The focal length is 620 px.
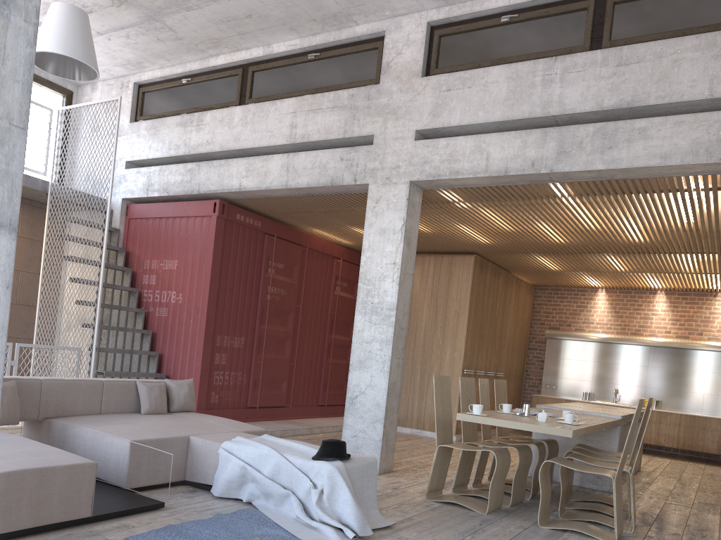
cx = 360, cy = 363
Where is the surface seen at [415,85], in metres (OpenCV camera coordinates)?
(0.61, -3.05, 6.78)

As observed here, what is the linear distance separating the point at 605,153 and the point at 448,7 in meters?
2.46

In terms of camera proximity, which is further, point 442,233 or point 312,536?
point 442,233

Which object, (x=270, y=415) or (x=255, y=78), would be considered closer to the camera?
(x=255, y=78)

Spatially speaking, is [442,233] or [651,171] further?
[442,233]

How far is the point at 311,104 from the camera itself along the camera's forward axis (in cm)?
750

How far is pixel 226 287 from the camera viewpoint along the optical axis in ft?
28.6

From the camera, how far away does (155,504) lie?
14.8 feet

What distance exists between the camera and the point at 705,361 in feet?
38.6

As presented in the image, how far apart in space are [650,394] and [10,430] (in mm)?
11033

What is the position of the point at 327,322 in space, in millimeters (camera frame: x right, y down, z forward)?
(-592, -719, 10937)

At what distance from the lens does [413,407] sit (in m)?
10.9

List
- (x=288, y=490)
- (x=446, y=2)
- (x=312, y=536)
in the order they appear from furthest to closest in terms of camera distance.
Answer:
(x=446, y=2) → (x=288, y=490) → (x=312, y=536)

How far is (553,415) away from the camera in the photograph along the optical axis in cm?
628

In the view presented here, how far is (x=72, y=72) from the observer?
4275 millimetres

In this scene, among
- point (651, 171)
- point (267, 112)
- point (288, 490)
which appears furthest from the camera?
point (267, 112)

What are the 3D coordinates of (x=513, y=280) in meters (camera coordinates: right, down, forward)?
(3.09, -1.66, 12.45)

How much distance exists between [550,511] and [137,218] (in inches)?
280

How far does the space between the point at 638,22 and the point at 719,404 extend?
823cm

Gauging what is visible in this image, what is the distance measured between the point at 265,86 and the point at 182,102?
5.03 ft

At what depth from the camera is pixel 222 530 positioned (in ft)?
13.6

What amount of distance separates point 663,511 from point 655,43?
456 cm

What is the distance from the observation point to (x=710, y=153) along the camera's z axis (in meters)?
5.28
